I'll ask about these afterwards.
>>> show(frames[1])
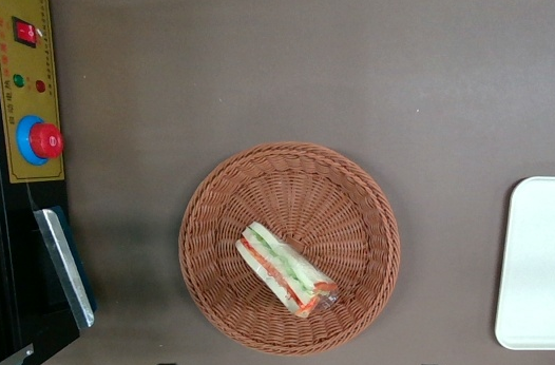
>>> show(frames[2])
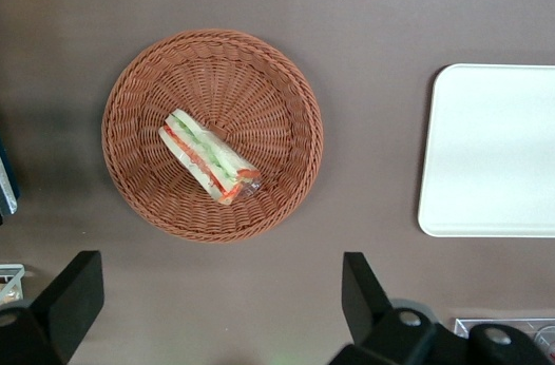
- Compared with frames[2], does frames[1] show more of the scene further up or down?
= up
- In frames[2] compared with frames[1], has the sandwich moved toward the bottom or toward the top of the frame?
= toward the top
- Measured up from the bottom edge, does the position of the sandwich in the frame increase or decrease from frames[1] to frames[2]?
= increase
